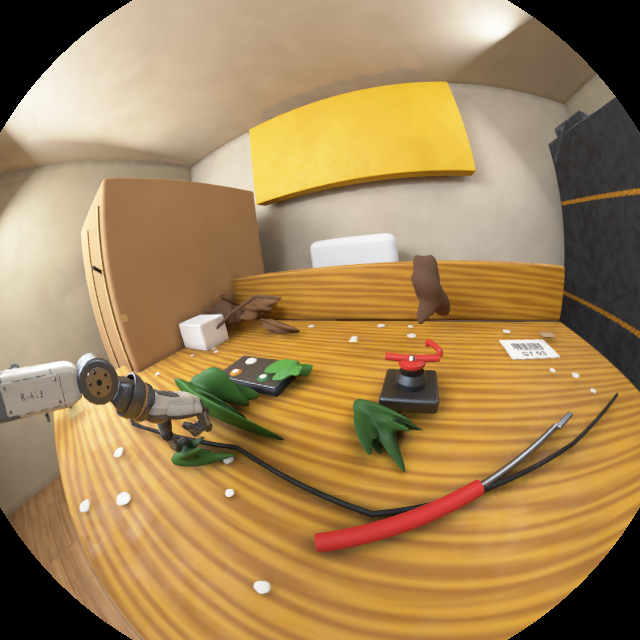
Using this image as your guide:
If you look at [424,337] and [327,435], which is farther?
[424,337]

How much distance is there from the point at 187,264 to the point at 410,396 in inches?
40.76

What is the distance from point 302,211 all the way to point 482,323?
4.642 ft

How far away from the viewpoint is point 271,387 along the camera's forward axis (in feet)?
1.633

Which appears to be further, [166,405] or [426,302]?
[426,302]

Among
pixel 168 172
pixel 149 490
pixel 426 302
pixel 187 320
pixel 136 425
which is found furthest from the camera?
pixel 168 172

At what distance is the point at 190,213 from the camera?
88.1 centimetres

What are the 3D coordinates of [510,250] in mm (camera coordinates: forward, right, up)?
(1060, 1274, 465)

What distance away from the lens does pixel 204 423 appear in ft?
0.981

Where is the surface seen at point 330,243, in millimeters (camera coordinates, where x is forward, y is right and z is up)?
(1239, 61, 442)

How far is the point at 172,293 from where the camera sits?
839 millimetres

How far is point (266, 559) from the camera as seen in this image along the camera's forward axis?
151 millimetres

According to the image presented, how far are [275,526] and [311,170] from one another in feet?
5.466

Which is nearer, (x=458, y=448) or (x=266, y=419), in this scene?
(x=458, y=448)

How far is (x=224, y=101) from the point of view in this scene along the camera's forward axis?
935 millimetres

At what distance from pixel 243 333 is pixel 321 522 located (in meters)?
0.892

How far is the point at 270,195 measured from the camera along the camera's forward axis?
4.732ft

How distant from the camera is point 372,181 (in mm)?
1293

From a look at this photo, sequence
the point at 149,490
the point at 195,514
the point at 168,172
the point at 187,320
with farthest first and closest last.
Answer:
the point at 168,172 > the point at 187,320 > the point at 149,490 > the point at 195,514

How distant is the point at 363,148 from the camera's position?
109.6 centimetres

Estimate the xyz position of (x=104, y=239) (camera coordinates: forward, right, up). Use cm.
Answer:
(51.8, -80.7, 30.1)

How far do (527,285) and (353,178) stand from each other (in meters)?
1.134

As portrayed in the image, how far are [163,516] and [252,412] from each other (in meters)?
0.298
